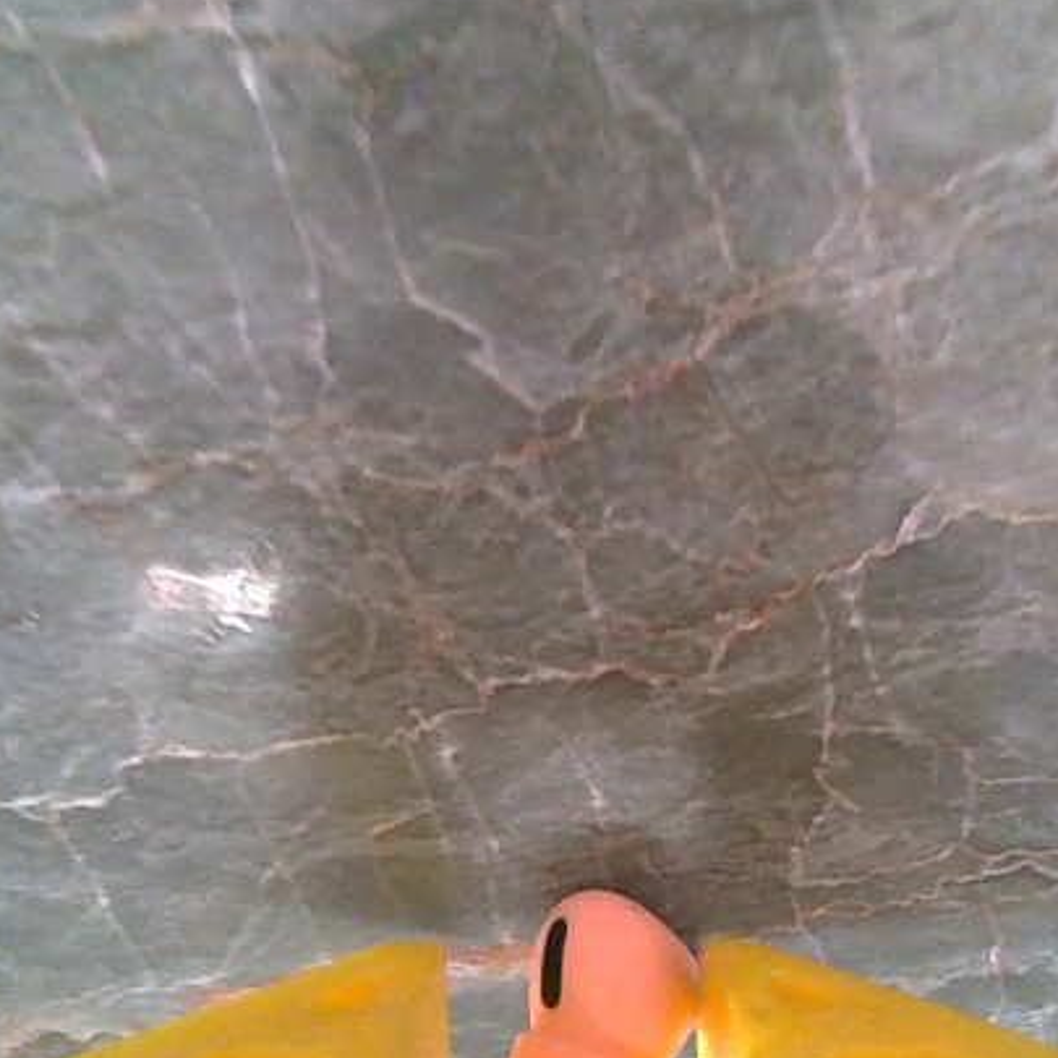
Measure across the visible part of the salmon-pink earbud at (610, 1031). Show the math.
Physical size ≈ 1.4 cm
Edges: (528, 1015), (679, 1045)
Apparent size = √((679 − 528)² + (1045 − 1015)²) = 154 px
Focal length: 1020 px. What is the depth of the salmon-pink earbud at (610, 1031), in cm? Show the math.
Depth = focal length × physical size / apparent size = 1020 × 1.4 / 154 = 9.3 cm
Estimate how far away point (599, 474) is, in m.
0.078
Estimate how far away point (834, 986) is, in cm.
7.9
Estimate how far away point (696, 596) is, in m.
0.083
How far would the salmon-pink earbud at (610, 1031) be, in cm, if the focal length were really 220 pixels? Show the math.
Depth = focal length × physical size / apparent size = 220 × 1.4 / 154 = 2.0 cm
